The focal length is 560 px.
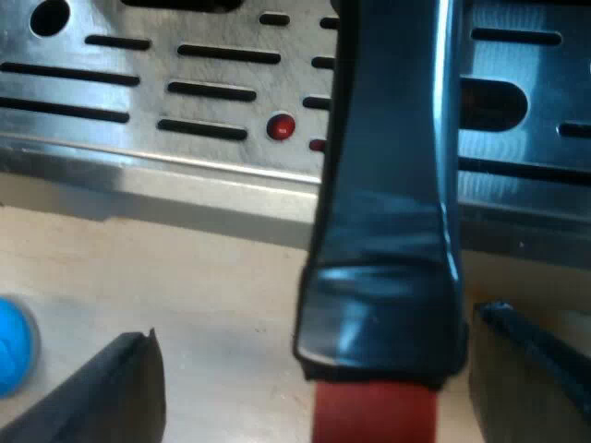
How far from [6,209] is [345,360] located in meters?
0.260

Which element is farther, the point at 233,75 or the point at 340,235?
the point at 233,75

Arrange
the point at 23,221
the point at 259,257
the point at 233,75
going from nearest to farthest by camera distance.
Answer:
the point at 233,75 → the point at 259,257 → the point at 23,221

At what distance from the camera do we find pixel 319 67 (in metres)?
0.208

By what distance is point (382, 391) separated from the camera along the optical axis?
0.087m

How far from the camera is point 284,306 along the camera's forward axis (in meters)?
0.249

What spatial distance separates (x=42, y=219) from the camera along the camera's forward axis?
0.284 metres

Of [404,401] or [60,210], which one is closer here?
[404,401]

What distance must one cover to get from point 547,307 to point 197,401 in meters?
0.152

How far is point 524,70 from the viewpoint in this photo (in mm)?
191

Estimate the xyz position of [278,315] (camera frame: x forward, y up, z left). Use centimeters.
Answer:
(24.9, -3.7, 1.1)

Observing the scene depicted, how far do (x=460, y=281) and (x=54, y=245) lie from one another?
9.57 inches

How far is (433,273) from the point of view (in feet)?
0.278

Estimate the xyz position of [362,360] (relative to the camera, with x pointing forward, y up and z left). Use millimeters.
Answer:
(85, -19, -9)

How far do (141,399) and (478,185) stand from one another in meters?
0.129

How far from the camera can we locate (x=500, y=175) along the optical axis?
186 mm

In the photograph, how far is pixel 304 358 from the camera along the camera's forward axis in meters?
0.087

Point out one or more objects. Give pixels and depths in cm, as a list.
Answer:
- wooden table (185, 277): 26.2 cm
- blue tamper (11, 355): 25.5 cm
